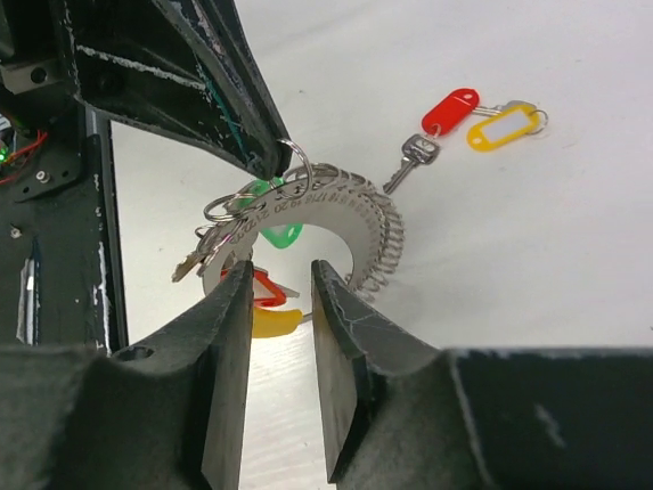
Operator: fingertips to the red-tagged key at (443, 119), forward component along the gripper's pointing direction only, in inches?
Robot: about 6.8 in
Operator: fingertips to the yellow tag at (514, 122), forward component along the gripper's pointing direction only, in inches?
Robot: about 6.2 in
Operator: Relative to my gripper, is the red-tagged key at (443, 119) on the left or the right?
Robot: right
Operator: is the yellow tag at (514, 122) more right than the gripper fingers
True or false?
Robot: true
